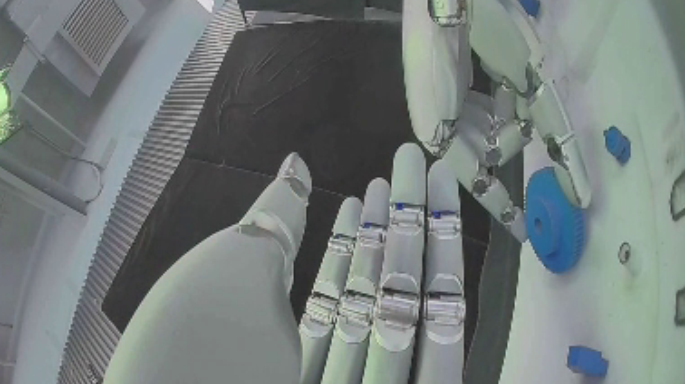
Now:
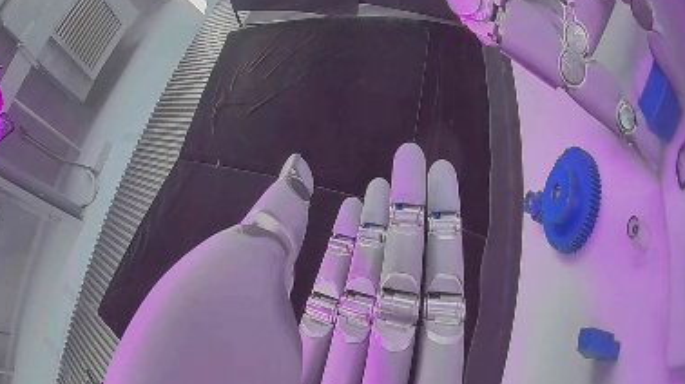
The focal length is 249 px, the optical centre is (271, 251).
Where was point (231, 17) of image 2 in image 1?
[237, 17]
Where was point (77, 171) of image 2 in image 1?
[82, 166]
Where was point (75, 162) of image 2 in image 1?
[80, 157]
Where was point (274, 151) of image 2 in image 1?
[278, 152]
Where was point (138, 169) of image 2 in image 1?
[143, 166]
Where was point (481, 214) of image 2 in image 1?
[481, 222]
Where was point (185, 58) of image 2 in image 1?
[191, 57]
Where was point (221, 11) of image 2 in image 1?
[228, 12]
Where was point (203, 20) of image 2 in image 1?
[210, 18]
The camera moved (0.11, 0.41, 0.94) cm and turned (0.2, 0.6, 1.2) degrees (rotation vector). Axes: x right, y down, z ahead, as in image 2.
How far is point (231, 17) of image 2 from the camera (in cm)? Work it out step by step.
Match in image 1: (237, 17)
Lens distortion: too large to triangulate
Estimated depth ≈ 145.2 cm
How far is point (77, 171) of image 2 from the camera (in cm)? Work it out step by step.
Match in image 1: (82, 166)
Lens distortion: too large to triangulate
Estimated depth ≈ 165.2 cm
